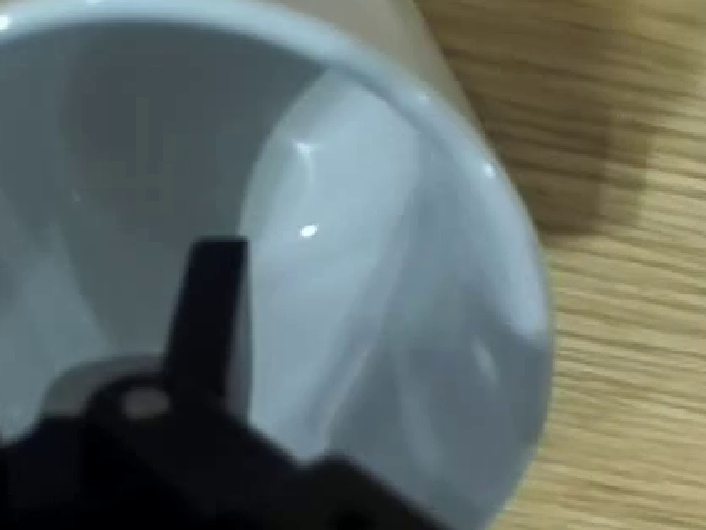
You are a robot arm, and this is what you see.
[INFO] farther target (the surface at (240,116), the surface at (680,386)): The surface at (680,386)
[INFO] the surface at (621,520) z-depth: 279 millimetres
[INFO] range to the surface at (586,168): 235 millimetres
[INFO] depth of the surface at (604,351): 257 millimetres
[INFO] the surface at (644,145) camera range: 233 millimetres
